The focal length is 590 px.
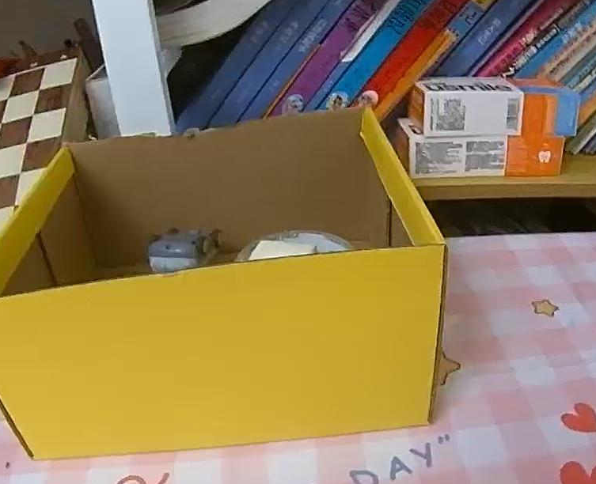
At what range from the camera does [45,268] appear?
0.367 meters

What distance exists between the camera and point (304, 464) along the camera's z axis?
11.72 inches

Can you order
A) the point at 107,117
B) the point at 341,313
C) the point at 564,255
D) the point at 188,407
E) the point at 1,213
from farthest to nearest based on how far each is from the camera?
the point at 107,117 → the point at 564,255 → the point at 1,213 → the point at 188,407 → the point at 341,313

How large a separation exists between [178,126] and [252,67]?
8.8 centimetres

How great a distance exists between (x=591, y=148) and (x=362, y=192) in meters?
0.266

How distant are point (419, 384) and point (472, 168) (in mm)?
261

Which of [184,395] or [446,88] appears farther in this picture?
[446,88]

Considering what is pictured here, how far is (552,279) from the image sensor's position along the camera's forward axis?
17.01 inches

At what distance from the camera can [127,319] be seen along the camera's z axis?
262 mm

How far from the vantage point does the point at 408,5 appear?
483mm

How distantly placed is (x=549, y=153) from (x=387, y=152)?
218mm

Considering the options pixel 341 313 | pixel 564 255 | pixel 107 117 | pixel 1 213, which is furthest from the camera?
pixel 107 117

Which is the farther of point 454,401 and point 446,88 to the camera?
point 446,88

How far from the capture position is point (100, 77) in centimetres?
49.6

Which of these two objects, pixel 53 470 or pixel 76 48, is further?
pixel 76 48

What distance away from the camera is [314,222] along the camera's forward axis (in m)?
0.479

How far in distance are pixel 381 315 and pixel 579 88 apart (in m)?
0.397

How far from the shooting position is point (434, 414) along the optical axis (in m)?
0.320

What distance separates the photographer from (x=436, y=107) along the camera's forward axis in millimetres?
469

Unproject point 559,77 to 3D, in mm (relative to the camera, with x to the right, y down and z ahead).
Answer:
(246, -168, 516)

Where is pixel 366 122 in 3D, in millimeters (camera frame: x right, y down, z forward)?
(49, -87, 421)

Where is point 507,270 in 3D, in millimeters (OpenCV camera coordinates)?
(165, 18, 446)

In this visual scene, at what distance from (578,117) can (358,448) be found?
402mm
